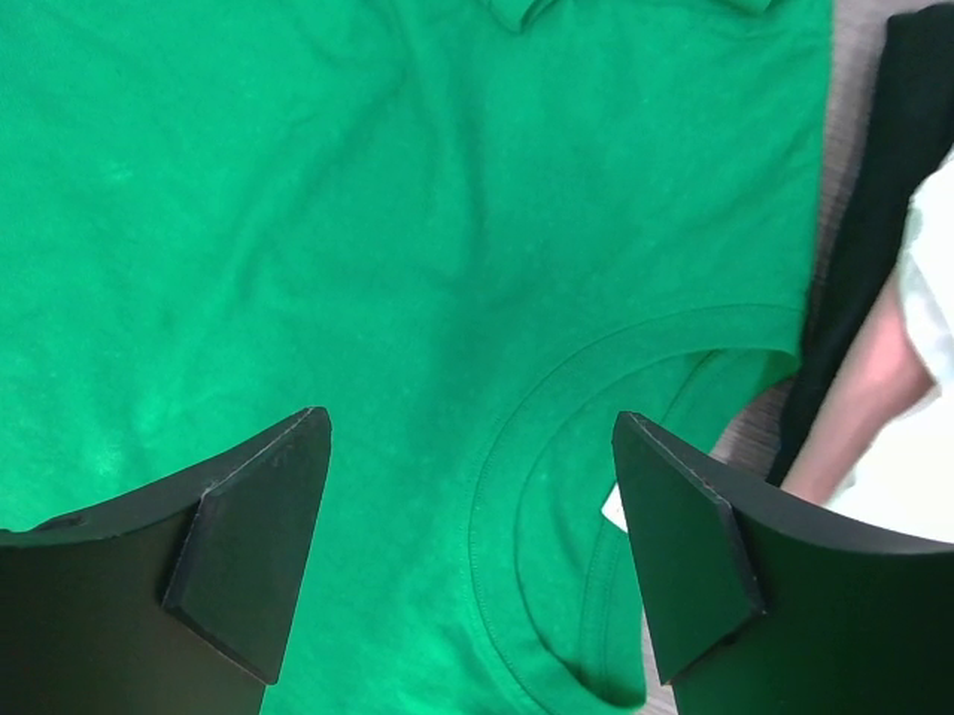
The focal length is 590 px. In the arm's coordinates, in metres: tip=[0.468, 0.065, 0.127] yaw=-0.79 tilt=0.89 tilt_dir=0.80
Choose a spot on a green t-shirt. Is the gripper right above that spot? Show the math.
Green t-shirt: pixel (474, 227)
Going straight down, the gripper lands at: (478, 402)
Gap right in the picture ≈ -0.002 m
Gap up in the picture ≈ 0.076 m
Picture right, in the arm's axes = (cos(yaw), sin(yaw)) = (cos(-0.79), sin(-0.79)) = (0.704, -0.710)
Picture up, in the arm's axes = (-sin(yaw), cos(yaw)) = (0.710, 0.704)
Move = gap right * picture right + gap up * picture up = -0.002 * (0.704, -0.710) + 0.076 * (0.710, 0.704) = (0.053, 0.055) m
Target = tip + move = (0.468, 0.065) + (0.053, 0.055) = (0.521, 0.120) m
Length of the move = sqrt(0.053^2 + 0.055^2) = 0.076 m
Lined up (within 0.02 m)? 0.076 >= 0.02, so no
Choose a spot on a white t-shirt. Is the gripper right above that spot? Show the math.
White t-shirt: pixel (899, 487)
Going straight down, the gripper lands at: (478, 402)
Gap right in the picture ≈ 0.132 m
Gap up in the picture ≈ -0.021 m
Picture right, in the arm's axes = (cos(yaw), sin(yaw)) = (cos(-0.79), sin(-0.79)) = (0.704, -0.710)
Picture up, in the arm's axes = (-sin(yaw), cos(yaw)) = (0.710, 0.704)
Move = gap right * picture right + gap up * picture up = 0.132 * (0.704, -0.710) + (-0.021) * (0.710, 0.704) = (0.078, -0.109) m
Target = tip + move = (0.468, 0.065) + (0.078, -0.109) = (0.546, -0.044) m
Length of the move = sqrt(0.078^2 + (-0.109)^2) = 0.134 m
Lined up (within 0.02 m)? 0.134 >= 0.02, so no
